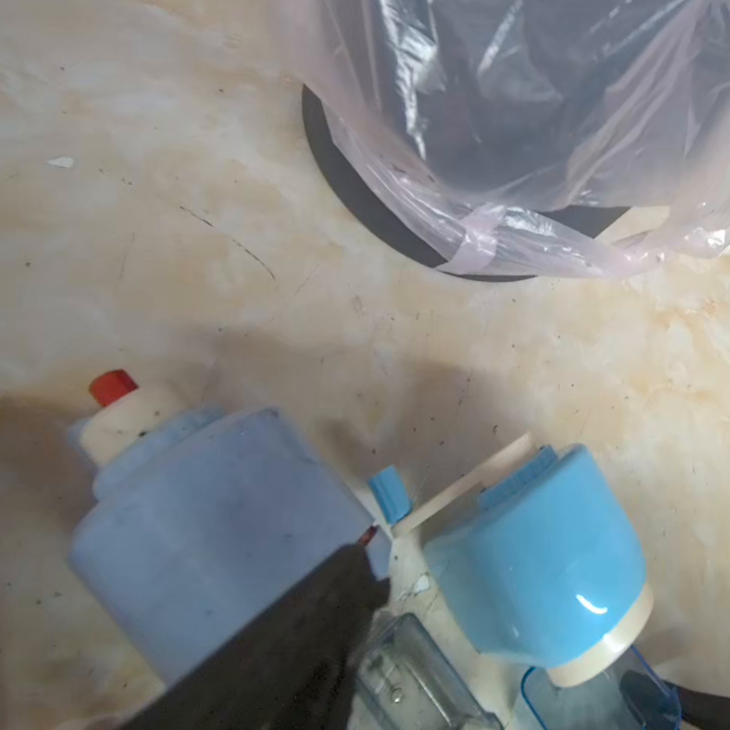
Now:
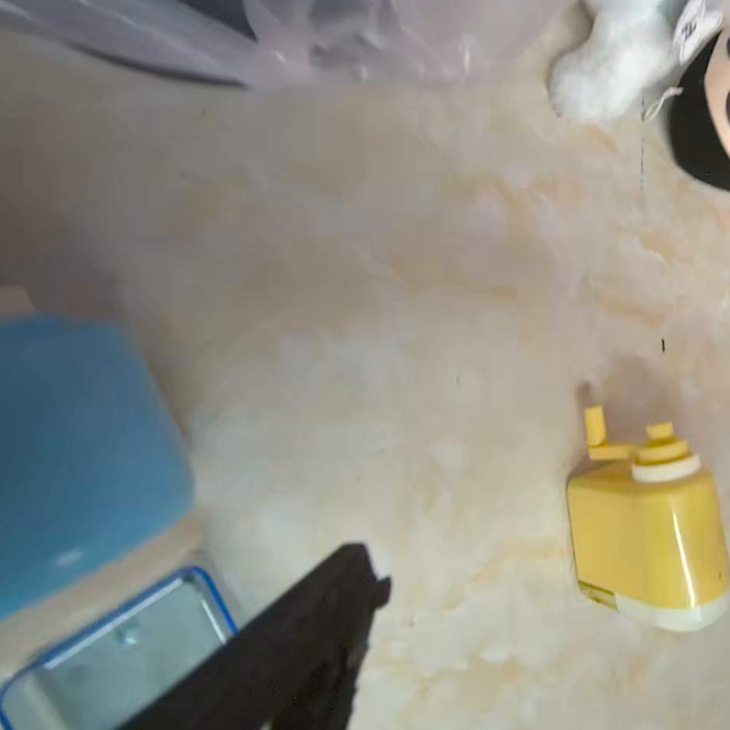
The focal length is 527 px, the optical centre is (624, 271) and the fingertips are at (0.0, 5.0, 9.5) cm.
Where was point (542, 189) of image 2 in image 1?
[705, 310]
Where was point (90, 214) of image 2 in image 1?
[475, 384]
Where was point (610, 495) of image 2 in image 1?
out of view
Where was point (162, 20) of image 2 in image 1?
[581, 251]
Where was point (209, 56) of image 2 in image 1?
[596, 266]
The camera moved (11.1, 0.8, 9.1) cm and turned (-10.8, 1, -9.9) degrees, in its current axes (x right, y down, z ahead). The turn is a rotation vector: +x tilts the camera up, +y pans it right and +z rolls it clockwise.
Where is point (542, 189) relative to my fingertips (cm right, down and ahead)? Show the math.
In image 1: (705, 310)
Lens distortion: small
Without the rotation = (705, 310) rotated by (10.8, -1, 9.9) degrees = (696, 223)
Parallax in x = 696 - 542 = 154 px
Pixels from centre = 696 - 624 = 72 px
Depth = (focal length * move right - pixels from centre * move ahead) / parallax = (527 * 11.1 - 72 * 9.1) / 154 = (5849.7 - 655.2) / 154 = 5194.5 / 154 = 33.7 cm
Right of the camera ≈ -5.3 cm
Down from the camera ≈ -5.0 cm
Offset = (right, down, depth) - fingertips = (-5.3, -5.0, 33.7) - (0.0, 5.0, 9.5) = (-5.3, -10.0, 24.2) cm
Between the fingers? no
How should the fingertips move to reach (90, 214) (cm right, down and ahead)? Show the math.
In image 1: (475, 384)
Lens distortion: small
Without the rotation = (475, 384) rotated by (10.8, -1, 9.9) degrees = (459, 256)
Parallax in x = 459 - 90 = 369 px
Pixels from centre = 459 - 624 = -165 px
Depth = (focal length * move right - pixels from centre * move ahead) / parallax = (527 * 11.1 - (-165) * 9.1) / 369 = (5849.7 - (-1501.5)) / 369 = 7351.2 / 369 = 19.9 cm
Right of the camera ≈ -20.3 cm
Down from the camera ≈ -2.0 cm
Offset = (right, down, depth) - fingertips = (-20.3, -2.0, 19.9) - (0.0, 5.0, 9.5) = (-20.3, -7.0, 10.4) cm
Between the fingers? no
